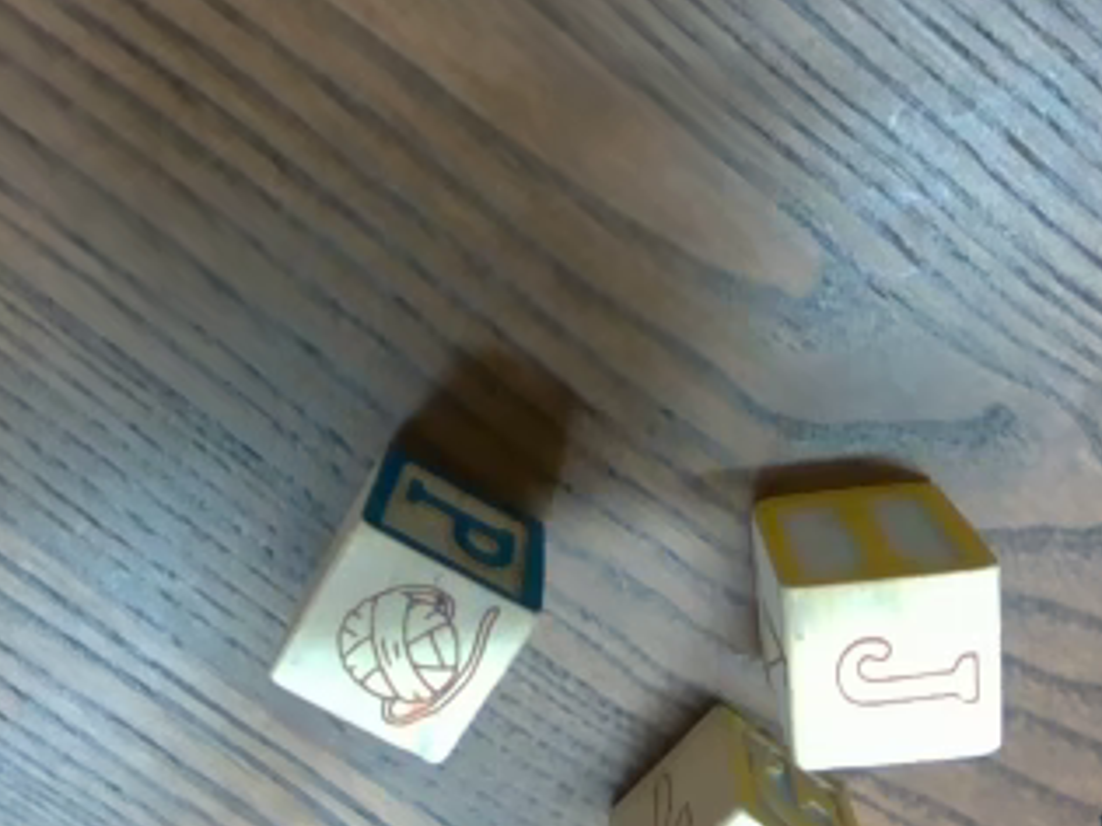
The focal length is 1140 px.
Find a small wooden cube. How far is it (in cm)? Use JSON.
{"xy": [414, 617], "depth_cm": 16.2}
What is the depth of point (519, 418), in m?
0.18
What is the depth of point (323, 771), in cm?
20.8
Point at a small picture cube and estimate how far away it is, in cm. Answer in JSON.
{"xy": [872, 561], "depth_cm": 16.1}
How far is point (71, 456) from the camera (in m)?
0.19
